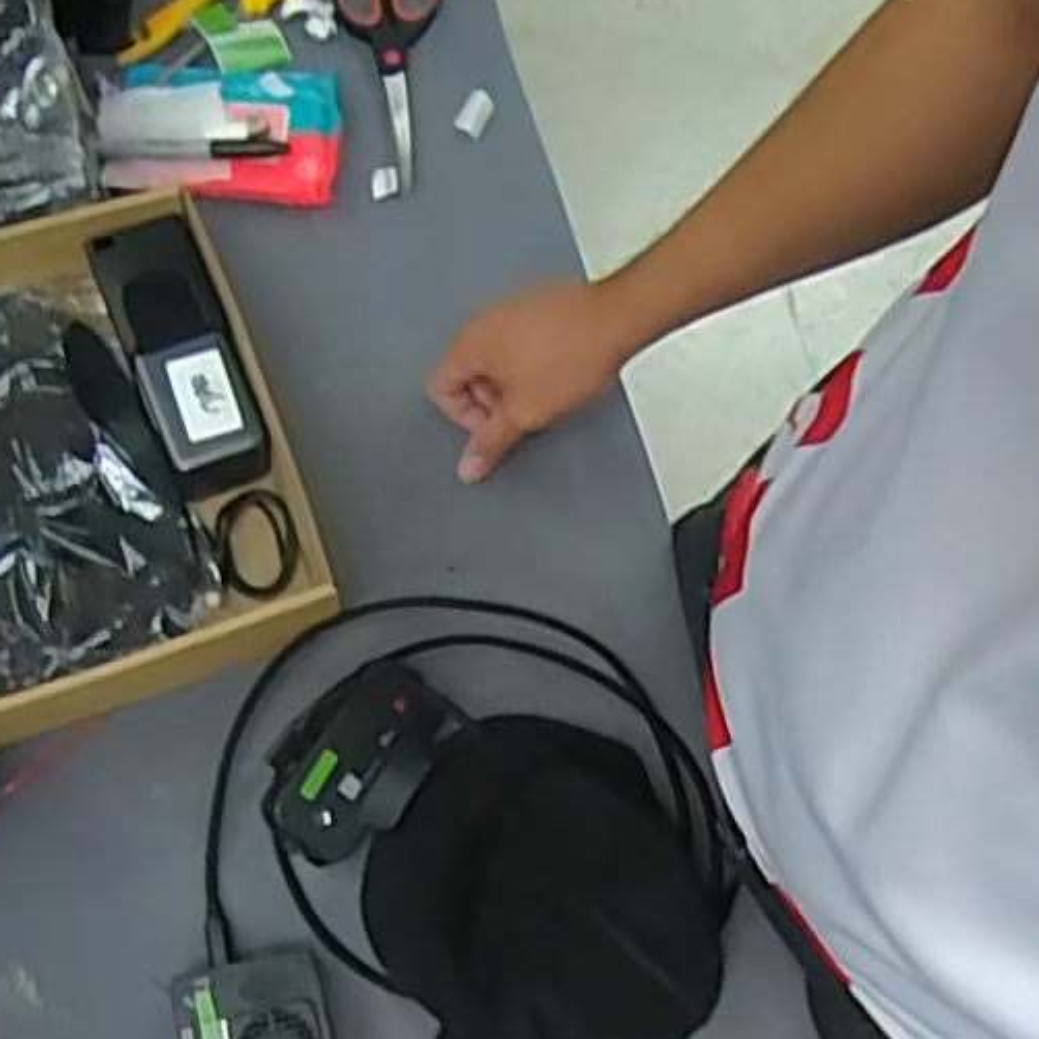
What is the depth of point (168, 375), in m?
0.671
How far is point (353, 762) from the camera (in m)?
0.614
